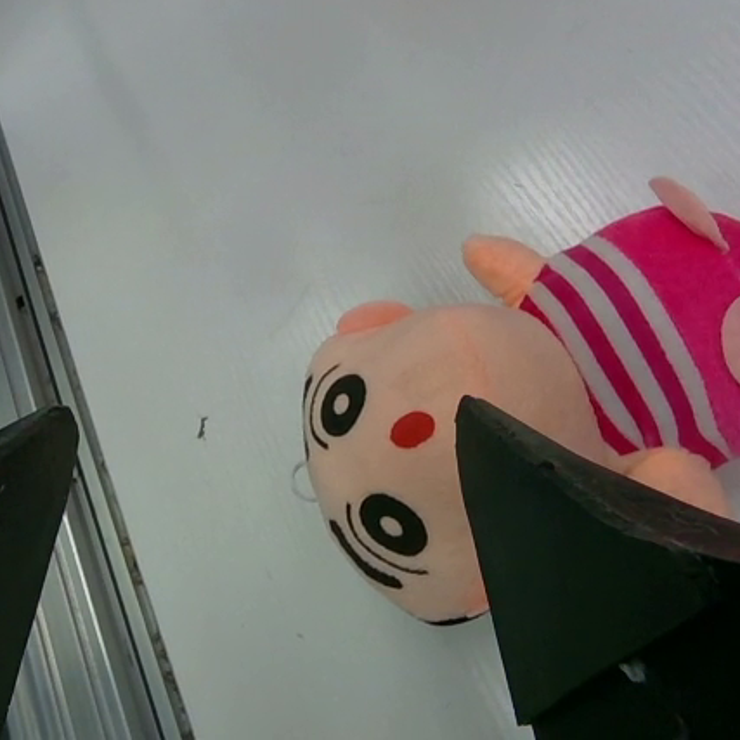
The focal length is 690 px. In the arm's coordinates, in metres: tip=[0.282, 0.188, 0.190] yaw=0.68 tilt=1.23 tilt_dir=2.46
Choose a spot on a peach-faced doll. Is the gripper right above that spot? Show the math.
Peach-faced doll: at (415, 463)
Spot straight below the gripper: (393, 451)
Error right in the picture ~ 0.006 m
Error up in the picture ~ -0.004 m
Picture right, in the arm's axes = (cos(yaw), sin(yaw)) = (cos(0.68), sin(0.68)) = (0.778, 0.629)
Picture up, in the arm's axes = (-sin(yaw), cos(yaw)) = (-0.629, 0.778)
Move = error right * picture right + error up * picture up = 0.006 * (0.778, 0.629) + (-0.004) * (-0.629, 0.778) = (0.007, 0.001) m
Target = tip + move = (0.282, 0.188) + (0.007, 0.001) = (0.289, 0.189) m
Length of the move = sqrt(0.007**2 + 0.001**2) = 0.007 m
Lined up (within 0.02 m)? 0.007 < 0.02, so yes
